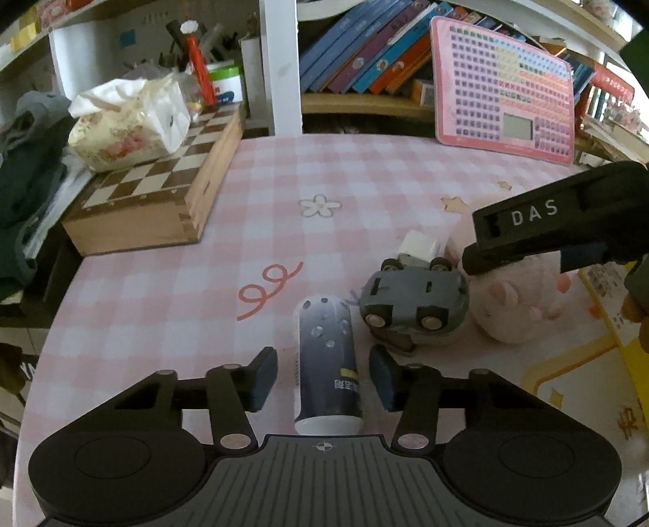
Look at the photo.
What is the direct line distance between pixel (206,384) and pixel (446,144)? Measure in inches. 17.4 in.
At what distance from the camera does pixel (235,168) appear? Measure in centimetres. 33.6 cm.
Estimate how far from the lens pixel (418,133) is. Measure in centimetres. 45.2 cm.
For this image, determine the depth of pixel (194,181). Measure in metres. 0.229 m.
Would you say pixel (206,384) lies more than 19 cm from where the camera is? Nope.
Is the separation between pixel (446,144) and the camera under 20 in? Yep.
